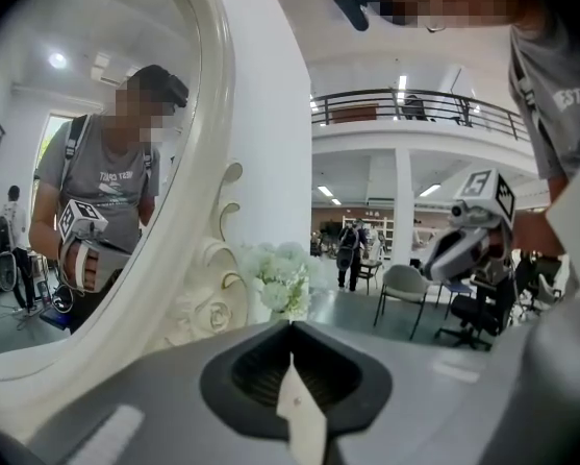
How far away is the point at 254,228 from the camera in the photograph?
0.34 metres

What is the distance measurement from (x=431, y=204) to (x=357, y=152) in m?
3.14

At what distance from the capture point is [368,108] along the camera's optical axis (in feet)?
7.72

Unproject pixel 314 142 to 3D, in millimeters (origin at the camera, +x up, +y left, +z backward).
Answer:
(1584, -438, -2562)

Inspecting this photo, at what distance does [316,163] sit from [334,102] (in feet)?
4.21

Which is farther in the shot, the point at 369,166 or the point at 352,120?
the point at 369,166

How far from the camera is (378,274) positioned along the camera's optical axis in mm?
3503

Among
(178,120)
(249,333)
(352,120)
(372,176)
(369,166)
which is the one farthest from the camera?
(372,176)

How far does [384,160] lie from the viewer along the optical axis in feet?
8.52

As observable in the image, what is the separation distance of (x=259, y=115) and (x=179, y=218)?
1.038 feet

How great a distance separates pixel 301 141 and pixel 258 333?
2.446ft

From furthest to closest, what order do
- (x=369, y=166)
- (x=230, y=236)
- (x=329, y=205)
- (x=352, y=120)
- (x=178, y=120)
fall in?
1. (x=329, y=205)
2. (x=369, y=166)
3. (x=352, y=120)
4. (x=230, y=236)
5. (x=178, y=120)

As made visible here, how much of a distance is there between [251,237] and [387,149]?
2.82m

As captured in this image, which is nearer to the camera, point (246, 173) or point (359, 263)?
point (246, 173)

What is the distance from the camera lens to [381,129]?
2092 mm

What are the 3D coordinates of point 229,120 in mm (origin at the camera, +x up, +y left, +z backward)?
(168, 88, -200)

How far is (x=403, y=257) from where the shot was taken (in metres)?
2.14

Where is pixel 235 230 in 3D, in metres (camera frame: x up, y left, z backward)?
(0.004, 0.100, -0.280)

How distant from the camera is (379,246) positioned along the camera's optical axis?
3.66 meters

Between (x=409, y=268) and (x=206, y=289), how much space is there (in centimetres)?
174.0

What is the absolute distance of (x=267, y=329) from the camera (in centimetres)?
8.4

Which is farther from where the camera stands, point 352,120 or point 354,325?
point 352,120

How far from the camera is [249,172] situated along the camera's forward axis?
309 millimetres
